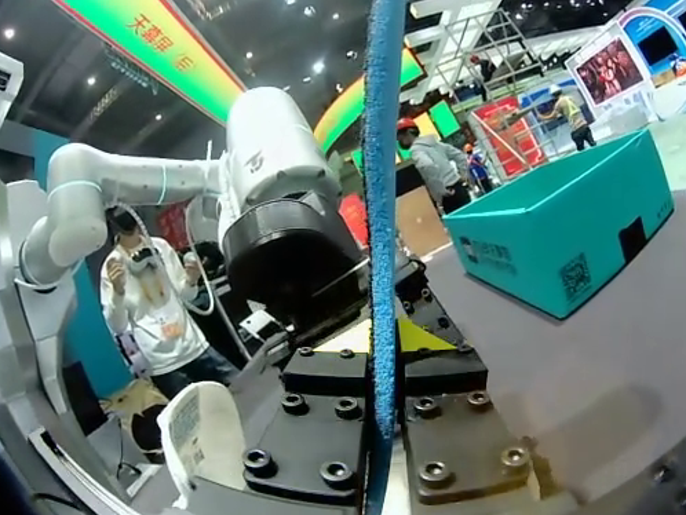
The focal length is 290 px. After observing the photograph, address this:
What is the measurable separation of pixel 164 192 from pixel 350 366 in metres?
0.595

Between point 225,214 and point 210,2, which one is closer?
point 225,214

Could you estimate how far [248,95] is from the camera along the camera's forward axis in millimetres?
303

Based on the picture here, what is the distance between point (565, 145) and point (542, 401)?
26.132 ft

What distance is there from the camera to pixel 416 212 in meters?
4.923

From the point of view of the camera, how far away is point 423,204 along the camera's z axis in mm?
4883

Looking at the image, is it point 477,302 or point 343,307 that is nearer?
point 343,307

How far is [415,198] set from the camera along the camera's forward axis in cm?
490.7

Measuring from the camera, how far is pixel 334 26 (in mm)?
5020

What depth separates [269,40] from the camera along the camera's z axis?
4.820 meters

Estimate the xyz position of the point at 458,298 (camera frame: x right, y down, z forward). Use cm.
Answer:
(21.4, 8.2, 52.1)

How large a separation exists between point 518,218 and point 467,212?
13.69 inches

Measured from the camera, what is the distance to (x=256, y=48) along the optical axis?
4.907 meters

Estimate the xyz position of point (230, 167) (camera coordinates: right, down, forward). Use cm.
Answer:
(-11.6, -8.7, 27.1)

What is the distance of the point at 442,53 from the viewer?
627.4 cm

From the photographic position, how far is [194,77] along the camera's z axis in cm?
472.4

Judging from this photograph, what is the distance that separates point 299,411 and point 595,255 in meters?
0.350

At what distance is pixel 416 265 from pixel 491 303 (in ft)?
1.023

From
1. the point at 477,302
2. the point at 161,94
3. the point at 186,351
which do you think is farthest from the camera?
the point at 161,94

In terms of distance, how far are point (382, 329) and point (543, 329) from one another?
11.63 inches

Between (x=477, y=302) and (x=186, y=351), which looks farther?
(x=186, y=351)

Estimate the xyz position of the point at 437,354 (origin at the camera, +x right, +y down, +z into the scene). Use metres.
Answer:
(0.028, 0.031, 0.084)

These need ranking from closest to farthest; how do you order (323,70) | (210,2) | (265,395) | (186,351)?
(265,395)
(186,351)
(210,2)
(323,70)
